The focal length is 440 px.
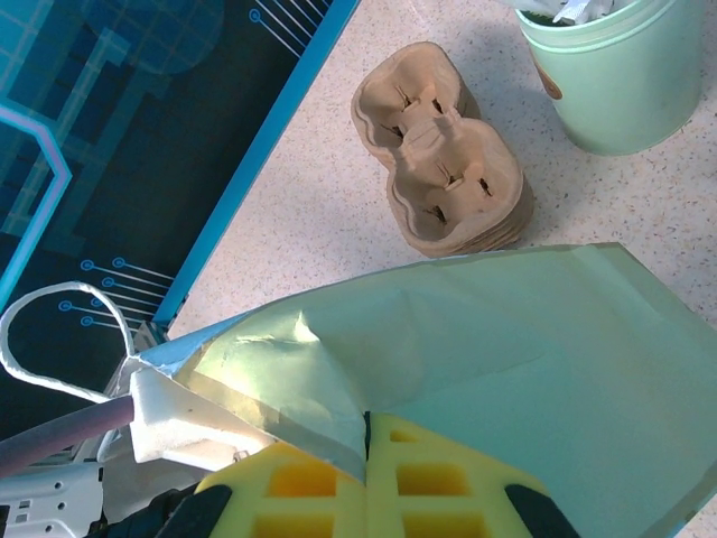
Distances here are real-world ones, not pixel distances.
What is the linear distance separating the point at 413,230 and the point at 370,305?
26.4cm

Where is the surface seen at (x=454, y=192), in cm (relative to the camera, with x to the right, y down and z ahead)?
(8.5, -7.4, 39.9)

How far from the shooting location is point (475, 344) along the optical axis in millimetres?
120

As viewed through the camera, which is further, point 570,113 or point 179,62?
point 179,62

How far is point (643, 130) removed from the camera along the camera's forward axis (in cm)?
34.1

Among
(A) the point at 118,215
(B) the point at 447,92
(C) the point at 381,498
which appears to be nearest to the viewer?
(C) the point at 381,498

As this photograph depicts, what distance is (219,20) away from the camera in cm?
61.6

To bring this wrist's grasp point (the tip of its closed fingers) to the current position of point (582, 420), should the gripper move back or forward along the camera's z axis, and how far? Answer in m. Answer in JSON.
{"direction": "forward", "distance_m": 0.029}

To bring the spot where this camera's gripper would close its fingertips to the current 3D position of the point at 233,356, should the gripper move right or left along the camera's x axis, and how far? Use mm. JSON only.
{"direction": "left", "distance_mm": 27}

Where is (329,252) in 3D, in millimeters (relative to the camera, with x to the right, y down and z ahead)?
(-37, -26, 542)

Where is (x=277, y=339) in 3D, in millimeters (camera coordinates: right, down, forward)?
(-18, 14, 93)

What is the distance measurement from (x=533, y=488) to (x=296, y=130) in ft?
2.14

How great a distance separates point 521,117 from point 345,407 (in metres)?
0.43

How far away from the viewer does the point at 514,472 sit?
0.07m

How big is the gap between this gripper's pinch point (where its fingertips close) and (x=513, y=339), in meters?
0.06

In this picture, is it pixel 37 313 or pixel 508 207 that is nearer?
pixel 508 207

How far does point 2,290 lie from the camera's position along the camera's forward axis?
0.60 meters

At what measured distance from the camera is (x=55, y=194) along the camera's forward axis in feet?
1.93

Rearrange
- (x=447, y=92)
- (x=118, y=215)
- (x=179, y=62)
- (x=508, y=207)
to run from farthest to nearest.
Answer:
(x=118, y=215), (x=179, y=62), (x=447, y=92), (x=508, y=207)

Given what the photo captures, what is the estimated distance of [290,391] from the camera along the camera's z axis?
8.2 centimetres

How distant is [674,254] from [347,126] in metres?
0.41

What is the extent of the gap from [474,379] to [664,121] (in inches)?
13.27

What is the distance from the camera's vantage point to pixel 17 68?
19.97 inches

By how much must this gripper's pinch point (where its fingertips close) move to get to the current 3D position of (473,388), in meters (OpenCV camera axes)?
(0.028, -0.005, 0.020)

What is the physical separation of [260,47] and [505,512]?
0.74m

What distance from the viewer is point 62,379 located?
714mm

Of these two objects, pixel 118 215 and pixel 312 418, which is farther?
pixel 118 215
